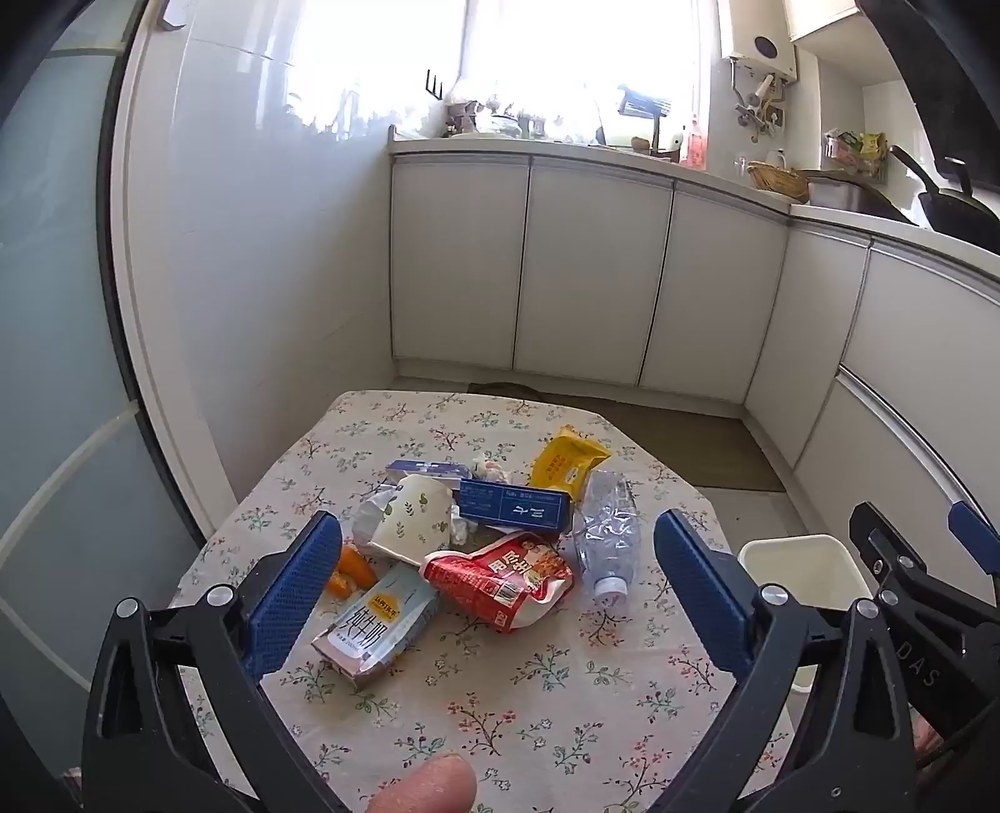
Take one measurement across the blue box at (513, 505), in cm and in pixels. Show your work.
Physical size ≈ 4.0 cm
Edges: (511, 526), (516, 486)
Size in the image = √((516 − 511)² + (526 − 486)²) = 40 px
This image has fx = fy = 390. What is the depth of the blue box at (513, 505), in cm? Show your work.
Distance = focal length × physical size ÷ size in the image = 390 × 4.0 ÷ 40 = 39.0 cm
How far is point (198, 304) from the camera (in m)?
0.416
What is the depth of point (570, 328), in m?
1.115
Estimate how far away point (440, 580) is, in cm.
28.8
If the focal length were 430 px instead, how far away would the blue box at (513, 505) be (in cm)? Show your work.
Distance = focal length × physical size ÷ size in the image = 430 × 4.0 ÷ 40 = 43.0 cm
